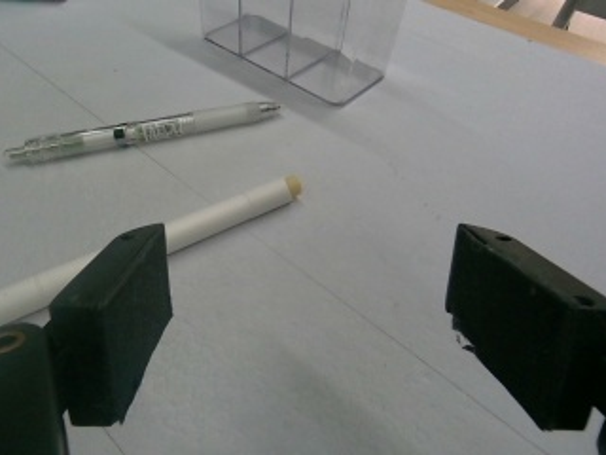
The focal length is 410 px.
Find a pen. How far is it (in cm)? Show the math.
Location: (48, 146)
Edge pixels: (6, 155), (278, 106)
Span in the image = √((278 - 6)² + (155 - 106)²) = 276 px
Real span ≈ 14.8 cm
Distance from the camera = focal length × real span / span in the image = 410 × 14.8 / 276 = 22.0 cm
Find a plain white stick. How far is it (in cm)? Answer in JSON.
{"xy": [19, 298], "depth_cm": 15.3}
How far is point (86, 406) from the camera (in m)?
0.068
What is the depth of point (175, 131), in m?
0.227
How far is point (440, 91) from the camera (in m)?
0.273
